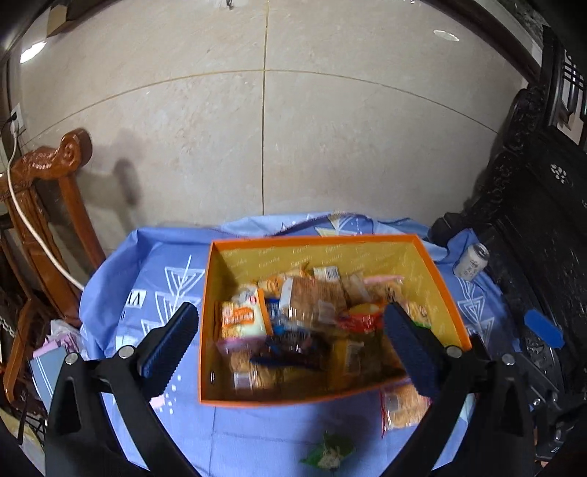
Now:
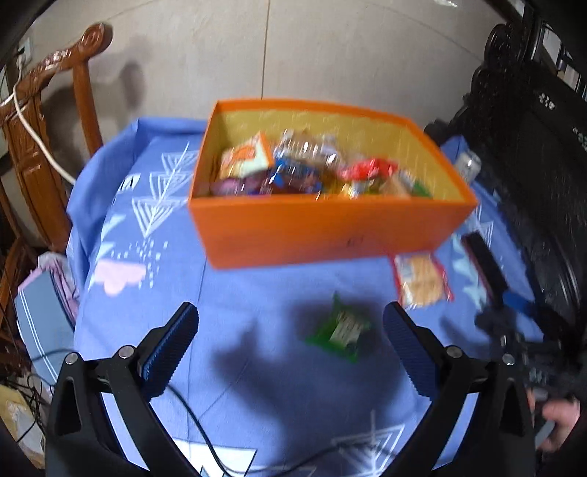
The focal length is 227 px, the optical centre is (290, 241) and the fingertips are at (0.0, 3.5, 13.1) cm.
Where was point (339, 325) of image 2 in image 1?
[324, 457]
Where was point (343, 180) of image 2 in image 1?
[341, 336]
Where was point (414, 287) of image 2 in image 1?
[398, 415]
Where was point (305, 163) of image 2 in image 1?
[302, 330]
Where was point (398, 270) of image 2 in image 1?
[386, 403]
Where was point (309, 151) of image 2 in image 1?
[306, 319]
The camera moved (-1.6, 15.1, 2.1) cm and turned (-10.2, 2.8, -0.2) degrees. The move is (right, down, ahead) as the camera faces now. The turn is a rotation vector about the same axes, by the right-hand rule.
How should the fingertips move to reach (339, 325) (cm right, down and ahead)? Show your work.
Match in image 1: (324, 457)
Lens distortion: too large to triangulate
Depth by eye ≈ 20.5 cm
Right of the camera ≈ 4.8 cm
Down from the camera ≈ 8.1 cm
Offset = (right, down, depth) − fingertips = (4.8, 8.1, 20.5) − (0.0, 3.5, 13.1) = (4.8, 4.6, 7.4) cm
If I closed now, would that point be between the fingertips? no
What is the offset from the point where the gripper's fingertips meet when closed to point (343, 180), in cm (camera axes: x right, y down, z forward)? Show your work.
Match in image 1: (341, 336)
Lens distortion: too large to triangulate
Depth by eye ≈ 27.7 cm
Right of the camera ≈ 6.8 cm
Down from the camera ≈ -7.8 cm
Offset = (right, down, depth) − fingertips = (6.8, -7.8, 27.7) − (0.0, 3.5, 13.1) = (6.8, -11.3, 14.6) cm
If I closed now, would that point be between the fingertips? no
